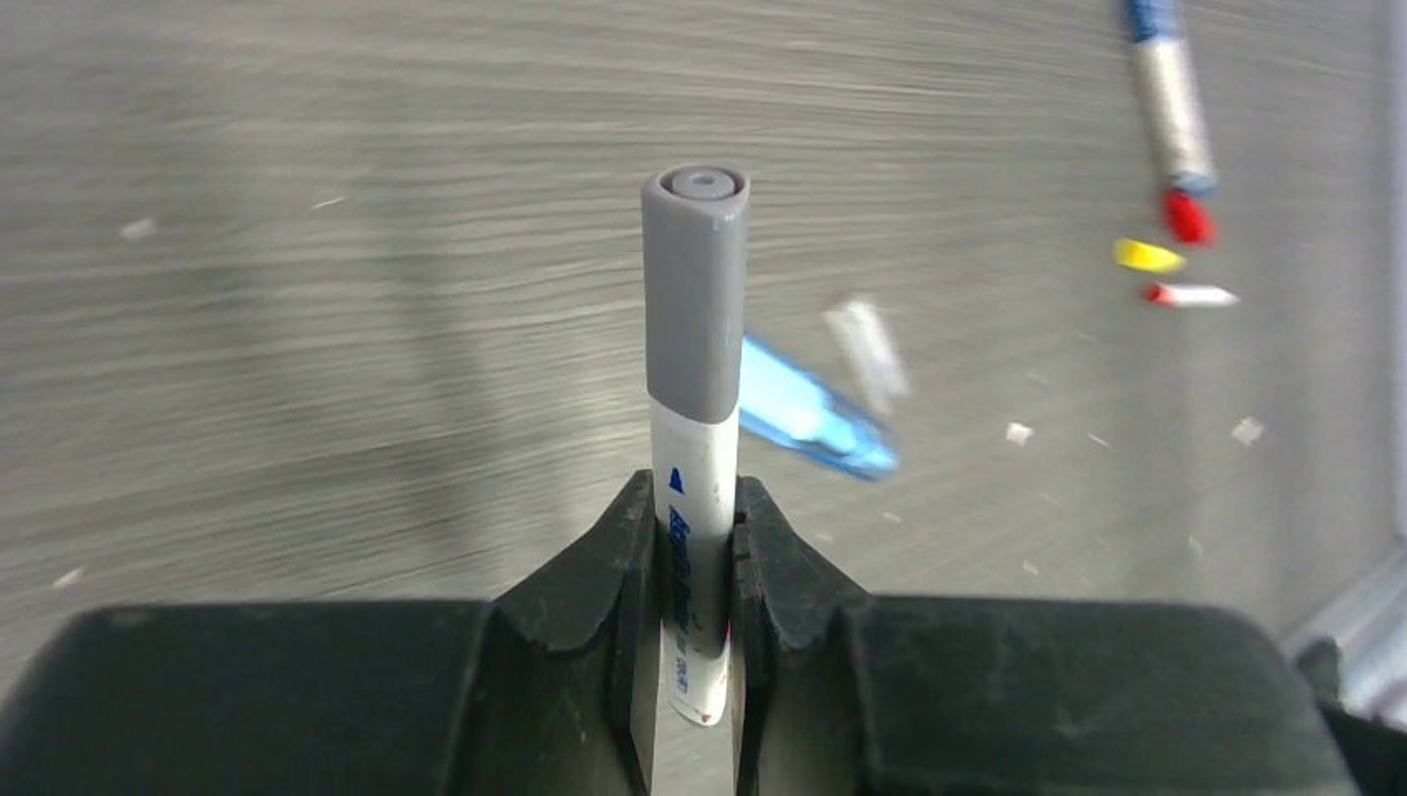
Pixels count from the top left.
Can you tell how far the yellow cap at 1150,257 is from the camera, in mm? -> 353 millimeters
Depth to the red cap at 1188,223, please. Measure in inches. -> 14.5 inches
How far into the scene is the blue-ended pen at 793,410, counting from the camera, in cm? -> 22.6 centimeters
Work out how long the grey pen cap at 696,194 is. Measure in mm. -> 31 millimeters
